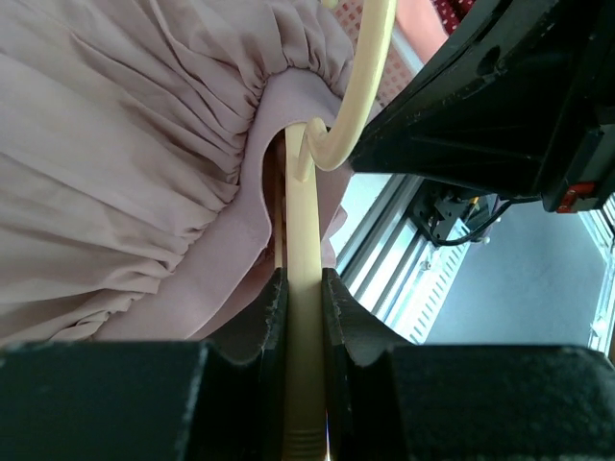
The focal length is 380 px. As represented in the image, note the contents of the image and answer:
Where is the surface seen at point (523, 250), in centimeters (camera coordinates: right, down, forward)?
(35.0, 3.2, 60.1)

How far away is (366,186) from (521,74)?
32.7 cm

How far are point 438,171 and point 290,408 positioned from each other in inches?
3.99

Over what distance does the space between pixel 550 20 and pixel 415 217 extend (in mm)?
376

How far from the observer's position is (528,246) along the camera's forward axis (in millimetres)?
612

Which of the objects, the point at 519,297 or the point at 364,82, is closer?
the point at 364,82

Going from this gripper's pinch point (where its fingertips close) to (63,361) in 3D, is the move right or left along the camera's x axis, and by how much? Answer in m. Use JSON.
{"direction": "left", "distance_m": 0.020}

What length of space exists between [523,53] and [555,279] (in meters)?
0.683

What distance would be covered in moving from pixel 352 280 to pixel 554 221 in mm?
494

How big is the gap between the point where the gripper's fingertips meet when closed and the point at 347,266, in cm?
25.9

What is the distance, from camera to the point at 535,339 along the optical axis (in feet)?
1.930

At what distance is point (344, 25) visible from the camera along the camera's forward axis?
0.372m

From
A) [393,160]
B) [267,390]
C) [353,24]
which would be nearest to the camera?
[267,390]

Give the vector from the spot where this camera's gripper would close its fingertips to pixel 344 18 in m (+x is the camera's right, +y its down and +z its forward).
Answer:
(0.037, -0.227, 0.216)

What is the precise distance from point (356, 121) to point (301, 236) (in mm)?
46

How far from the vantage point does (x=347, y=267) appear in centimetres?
40.4

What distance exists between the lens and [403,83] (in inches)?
14.73

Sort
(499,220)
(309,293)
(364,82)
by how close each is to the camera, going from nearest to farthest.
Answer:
(364,82) < (309,293) < (499,220)

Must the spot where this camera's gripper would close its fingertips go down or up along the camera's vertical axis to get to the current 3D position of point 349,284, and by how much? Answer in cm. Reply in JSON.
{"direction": "down", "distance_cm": 4.0}

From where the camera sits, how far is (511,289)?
0.566m

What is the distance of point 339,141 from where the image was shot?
0.109 meters

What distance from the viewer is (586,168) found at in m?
0.115

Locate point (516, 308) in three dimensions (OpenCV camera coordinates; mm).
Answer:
(321, 121, 568)

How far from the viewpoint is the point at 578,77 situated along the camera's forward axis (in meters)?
0.100

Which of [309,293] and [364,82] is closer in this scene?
[364,82]

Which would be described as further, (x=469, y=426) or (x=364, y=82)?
(x=364, y=82)

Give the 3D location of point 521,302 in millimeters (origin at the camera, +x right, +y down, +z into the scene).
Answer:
(333, 112, 577)
